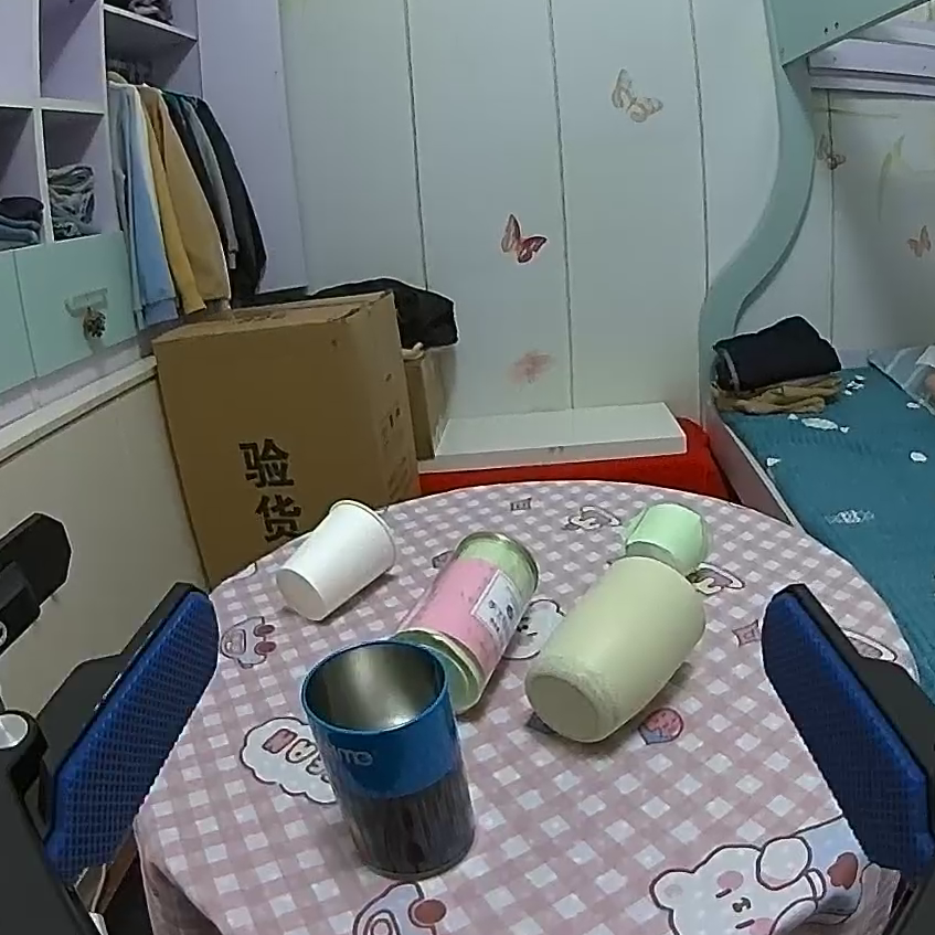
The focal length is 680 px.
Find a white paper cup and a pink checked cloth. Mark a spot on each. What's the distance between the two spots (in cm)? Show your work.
White paper cup: at (338, 561), depth ~ 51.5 cm
Pink checked cloth: at (597, 842), depth ~ 28.7 cm
Offset in the image plane ~ 19.6 cm
Depth offset = 51.5 - 28.7 = 22.8 cm
Total distance = sqrt(offset in the image plane**2 + depth offset**2) = sqrt(19.6**2 + 22.8**2) = 30.1 cm
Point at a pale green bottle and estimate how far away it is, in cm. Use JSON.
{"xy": [625, 644], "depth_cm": 35.5}
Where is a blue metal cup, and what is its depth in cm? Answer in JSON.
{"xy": [390, 760], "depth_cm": 24.8}
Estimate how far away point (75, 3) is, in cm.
114.0
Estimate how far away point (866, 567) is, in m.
0.93
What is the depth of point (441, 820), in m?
0.27
